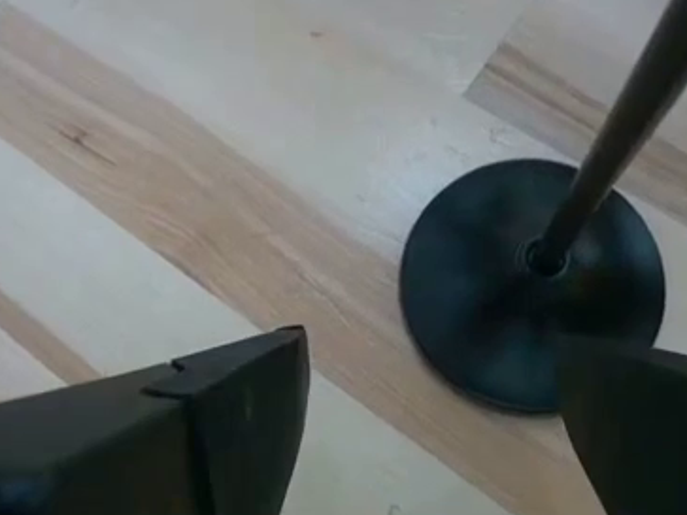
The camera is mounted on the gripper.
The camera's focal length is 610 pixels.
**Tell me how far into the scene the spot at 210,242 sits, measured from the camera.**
18.4 cm

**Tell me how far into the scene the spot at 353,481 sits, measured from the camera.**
16.2 cm

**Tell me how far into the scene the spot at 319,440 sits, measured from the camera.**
16.5 cm

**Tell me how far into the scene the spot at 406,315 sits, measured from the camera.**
16.7 cm

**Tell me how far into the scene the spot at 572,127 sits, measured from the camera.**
17.7 cm

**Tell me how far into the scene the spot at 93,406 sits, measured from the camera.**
6.3 cm

